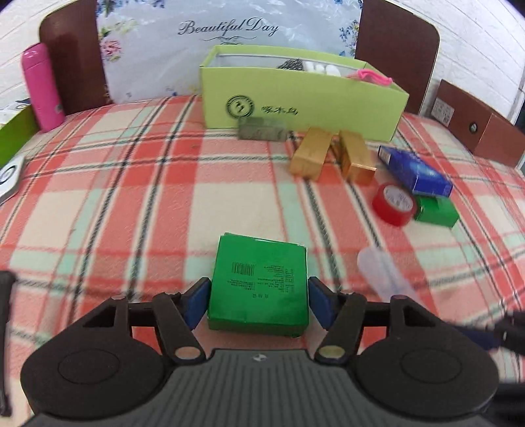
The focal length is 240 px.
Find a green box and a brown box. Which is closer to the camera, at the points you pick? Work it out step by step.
Green box: pixel (259, 283), depth: about 13.7 cm
Brown box: pixel (307, 162), depth: about 23.3 cm
Compare the depths: 13.7 < 23.3
Closer to the camera: green box
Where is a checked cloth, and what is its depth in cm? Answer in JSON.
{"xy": [128, 196], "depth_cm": 21.6}
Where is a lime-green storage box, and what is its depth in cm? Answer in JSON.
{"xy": [243, 82], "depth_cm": 25.1}
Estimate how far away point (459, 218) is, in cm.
23.4
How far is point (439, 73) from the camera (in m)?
0.386
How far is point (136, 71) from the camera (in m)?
0.349
